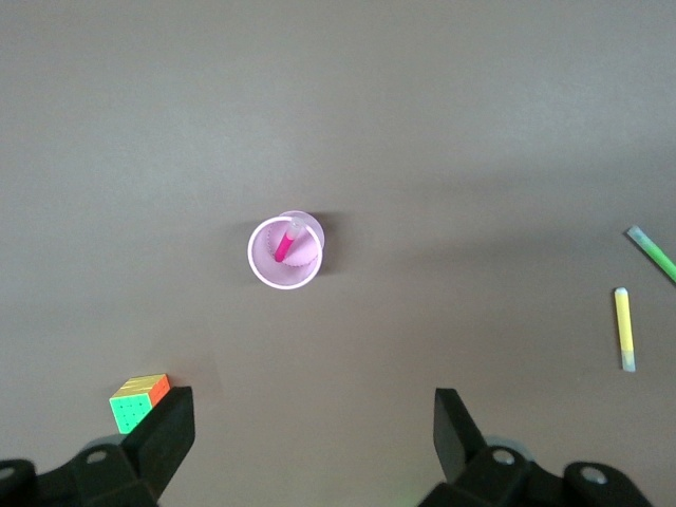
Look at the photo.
the pink marker at <284, 246> → the colour cube at <138, 401> length: 12.4 inches
the spot at pixel <568, 454> → the spot at pixel <416, 71> length: 25.0 inches
the spot at pixel <196, 329> → the spot at pixel <300, 257> length: 7.7 inches
the spot at pixel <220, 480> → the spot at pixel <431, 281> length: 18.8 inches
